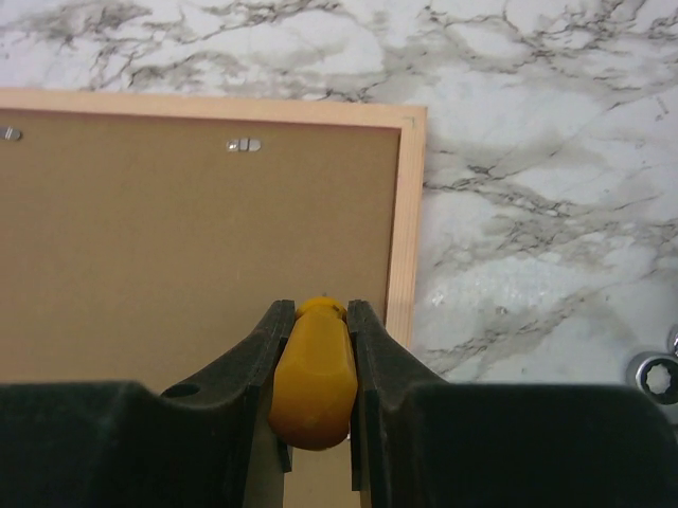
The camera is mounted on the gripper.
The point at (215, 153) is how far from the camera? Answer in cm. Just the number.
28.1
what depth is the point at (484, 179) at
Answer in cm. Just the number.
27.3
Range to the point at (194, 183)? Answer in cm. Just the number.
28.0
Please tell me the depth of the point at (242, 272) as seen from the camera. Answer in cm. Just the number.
26.9
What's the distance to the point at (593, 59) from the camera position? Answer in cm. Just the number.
27.7
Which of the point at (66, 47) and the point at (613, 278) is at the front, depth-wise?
point at (613, 278)
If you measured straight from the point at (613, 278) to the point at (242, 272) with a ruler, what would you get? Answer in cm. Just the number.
23.6
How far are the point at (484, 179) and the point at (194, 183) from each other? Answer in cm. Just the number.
19.3
